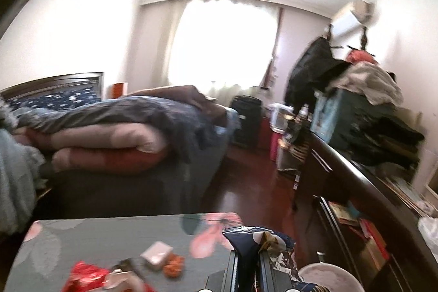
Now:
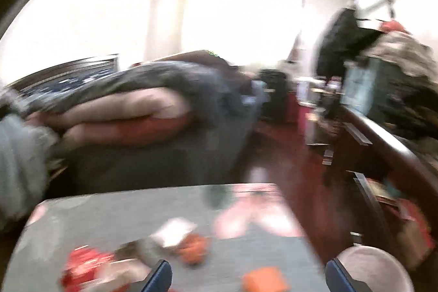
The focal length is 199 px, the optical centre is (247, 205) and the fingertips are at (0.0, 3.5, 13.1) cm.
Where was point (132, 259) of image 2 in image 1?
[130, 271]
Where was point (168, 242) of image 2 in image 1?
[153, 260]
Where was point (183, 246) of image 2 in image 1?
[165, 264]
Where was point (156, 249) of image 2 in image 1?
[146, 265]
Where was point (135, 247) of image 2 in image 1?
[129, 263]
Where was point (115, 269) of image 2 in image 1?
[118, 278]
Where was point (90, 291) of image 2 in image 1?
out of view
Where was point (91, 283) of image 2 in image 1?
[97, 290]
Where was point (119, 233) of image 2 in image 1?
[111, 253]
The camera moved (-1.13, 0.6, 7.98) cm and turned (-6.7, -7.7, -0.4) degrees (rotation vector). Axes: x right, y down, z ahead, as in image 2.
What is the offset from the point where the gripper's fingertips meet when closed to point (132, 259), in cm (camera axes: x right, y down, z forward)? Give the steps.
Match in image 1: (130, 271)
Lens distortion: too large to triangulate
Depth by eye ≈ 21.0 cm
Right of the camera ≈ -14.3 cm
Down from the camera ≈ 6.7 cm
From the fingertips = (right, down, depth) - fingertips = (-14.3, 6.7, 21.0) - (0.0, 3.5, 13.1) = (-14.3, 3.2, 7.9) cm
Would closing now pinch that exact spot? no
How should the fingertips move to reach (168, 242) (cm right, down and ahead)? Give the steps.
Match in image 1: (153, 260)
Lens distortion: too large to triangulate
Depth by eye ≈ 24.7 cm
Right of the camera ≈ -10.5 cm
Down from the camera ≈ 4.9 cm
From the fingertips = (right, down, depth) - fingertips = (-10.5, 4.9, 24.7) - (0.0, 3.5, 13.1) = (-10.5, 1.4, 11.6) cm
Would closing now pinch that exact spot? no
